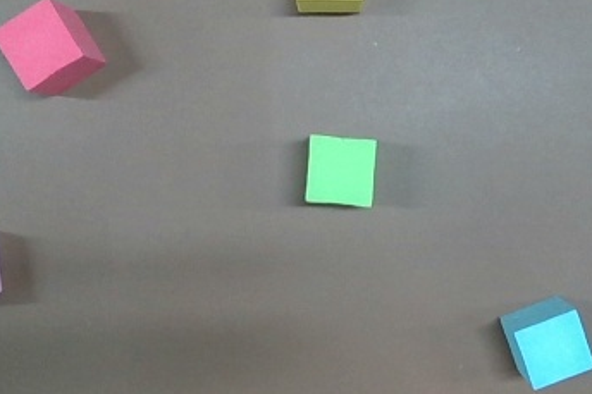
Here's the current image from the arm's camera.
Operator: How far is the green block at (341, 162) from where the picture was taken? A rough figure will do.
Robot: about 59 cm
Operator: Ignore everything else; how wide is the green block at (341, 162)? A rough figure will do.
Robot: about 6 cm
